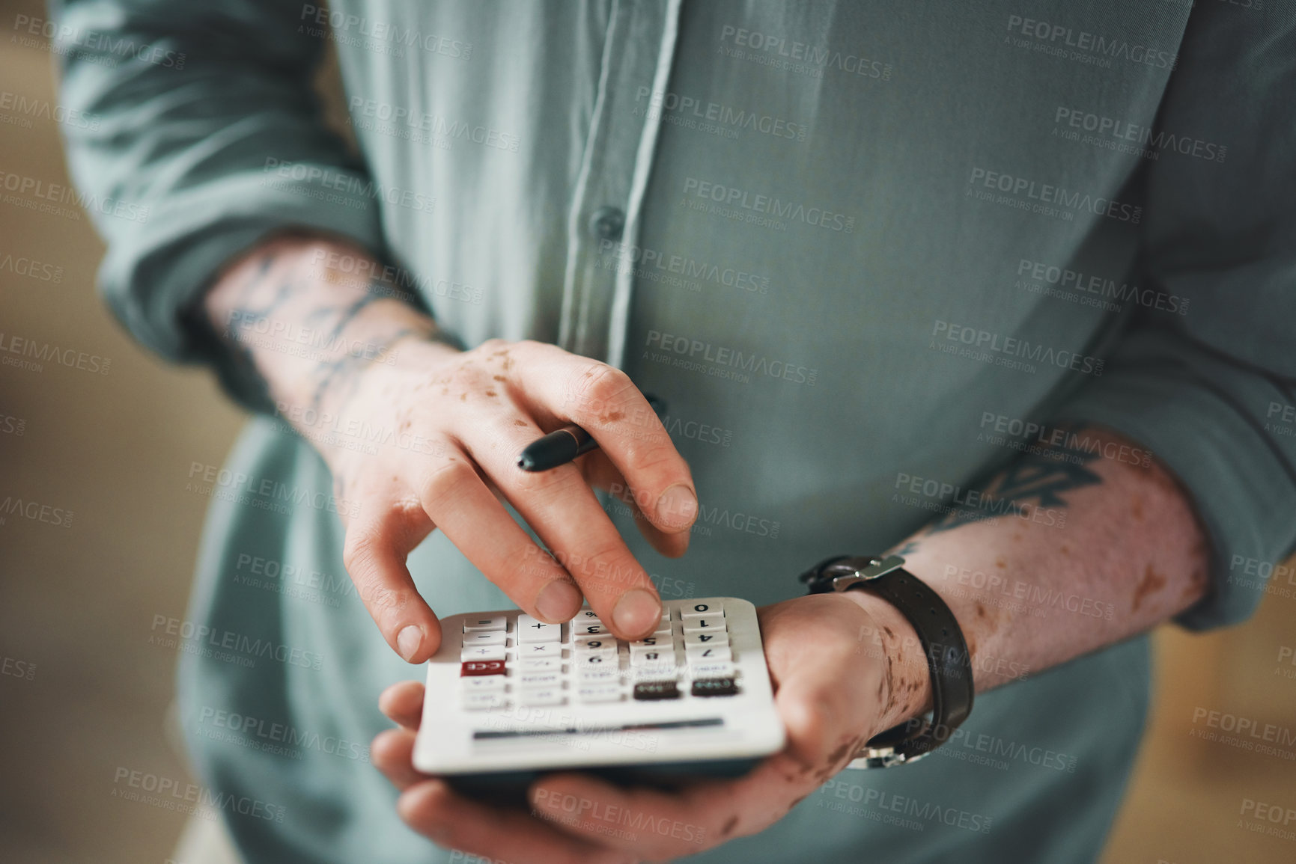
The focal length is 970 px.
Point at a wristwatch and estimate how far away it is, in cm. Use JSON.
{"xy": [934, 645], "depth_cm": 31.7}
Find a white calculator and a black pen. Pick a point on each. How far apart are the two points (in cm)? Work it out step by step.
White calculator: pixel (597, 699), depth ≈ 28.1 cm
Black pen: pixel (567, 444), depth ≈ 29.6 cm
Gap in the image plane ≈ 7.4 cm
Depth gap = 29.6 - 28.1 = 1.5 cm
Total distance = sqrt(gap in the image plane^2 + depth gap^2) = sqrt(7.4^2 + 1.5^2) = 7.6 cm
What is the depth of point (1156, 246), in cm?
37.1
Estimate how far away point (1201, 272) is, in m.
0.363
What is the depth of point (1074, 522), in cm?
35.8
